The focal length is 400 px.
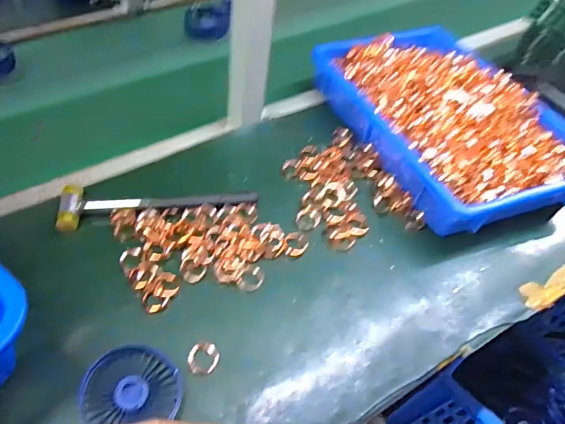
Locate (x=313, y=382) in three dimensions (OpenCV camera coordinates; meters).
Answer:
(0.028, 0.164, 0.391)

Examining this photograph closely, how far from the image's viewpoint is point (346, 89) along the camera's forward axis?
0.606 metres

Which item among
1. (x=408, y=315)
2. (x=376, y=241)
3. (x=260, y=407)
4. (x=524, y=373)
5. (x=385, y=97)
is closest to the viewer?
(x=260, y=407)

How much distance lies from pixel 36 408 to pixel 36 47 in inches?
25.44

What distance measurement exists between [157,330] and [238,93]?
13.78 inches

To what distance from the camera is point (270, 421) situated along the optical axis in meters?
0.361

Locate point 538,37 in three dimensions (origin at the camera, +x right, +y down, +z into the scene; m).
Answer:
(0.407, -0.281, 0.739)

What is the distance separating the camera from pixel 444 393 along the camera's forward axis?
0.795 meters

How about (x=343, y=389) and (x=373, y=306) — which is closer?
(x=343, y=389)

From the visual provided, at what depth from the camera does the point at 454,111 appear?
1.892ft

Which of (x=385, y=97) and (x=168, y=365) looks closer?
(x=168, y=365)

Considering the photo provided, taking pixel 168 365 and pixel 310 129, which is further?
pixel 310 129

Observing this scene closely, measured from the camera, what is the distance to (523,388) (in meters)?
1.083

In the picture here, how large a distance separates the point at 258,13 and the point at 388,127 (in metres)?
0.223

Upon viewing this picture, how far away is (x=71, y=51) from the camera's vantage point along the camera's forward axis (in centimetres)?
73.8

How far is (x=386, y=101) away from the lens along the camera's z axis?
2.024 ft

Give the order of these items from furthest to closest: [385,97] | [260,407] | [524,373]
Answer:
1. [524,373]
2. [385,97]
3. [260,407]

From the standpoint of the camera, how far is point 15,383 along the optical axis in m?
0.334

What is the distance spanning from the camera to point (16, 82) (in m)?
0.651

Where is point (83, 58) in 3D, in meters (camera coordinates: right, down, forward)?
(-0.385, -0.296, 0.743)

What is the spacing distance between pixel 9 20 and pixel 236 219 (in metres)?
0.749

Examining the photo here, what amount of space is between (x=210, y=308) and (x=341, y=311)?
0.140 metres

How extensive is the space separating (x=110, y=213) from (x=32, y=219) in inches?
3.46
